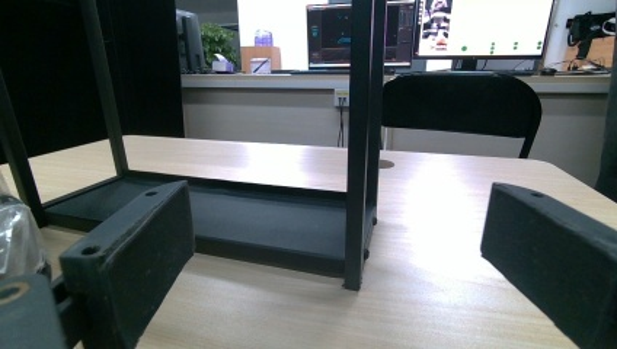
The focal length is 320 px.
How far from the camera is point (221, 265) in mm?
257

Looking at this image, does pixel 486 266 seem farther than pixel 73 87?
No

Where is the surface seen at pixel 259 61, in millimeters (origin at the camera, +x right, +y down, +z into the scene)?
(-291, -684, 1914)

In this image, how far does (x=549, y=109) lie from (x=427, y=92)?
0.841 metres

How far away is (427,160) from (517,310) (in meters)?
0.370

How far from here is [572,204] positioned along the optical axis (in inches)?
14.43

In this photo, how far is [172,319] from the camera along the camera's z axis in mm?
200

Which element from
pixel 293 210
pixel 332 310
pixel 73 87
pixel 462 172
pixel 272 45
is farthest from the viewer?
pixel 272 45

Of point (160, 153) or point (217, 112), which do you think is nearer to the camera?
point (160, 153)

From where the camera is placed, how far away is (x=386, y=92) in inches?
41.70

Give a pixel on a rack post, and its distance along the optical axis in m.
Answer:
(360, 146), 0.190 m

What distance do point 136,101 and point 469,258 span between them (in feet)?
5.090

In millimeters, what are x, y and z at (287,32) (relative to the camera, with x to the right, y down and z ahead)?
(-274, -1893, 4206)

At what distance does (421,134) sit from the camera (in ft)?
5.200

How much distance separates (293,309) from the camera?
209 millimetres

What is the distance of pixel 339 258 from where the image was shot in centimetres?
23.6

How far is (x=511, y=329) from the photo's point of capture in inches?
7.53

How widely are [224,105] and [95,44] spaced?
5.131 ft
